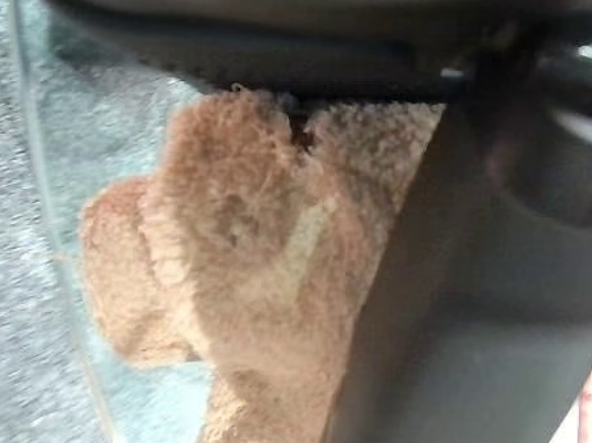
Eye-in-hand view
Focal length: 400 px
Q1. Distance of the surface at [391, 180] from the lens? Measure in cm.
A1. 6.4 cm

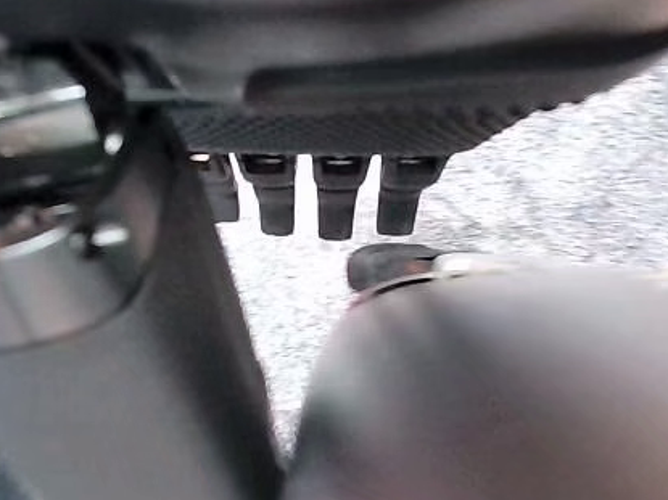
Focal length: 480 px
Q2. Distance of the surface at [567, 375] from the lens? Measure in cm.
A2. 10.5 cm

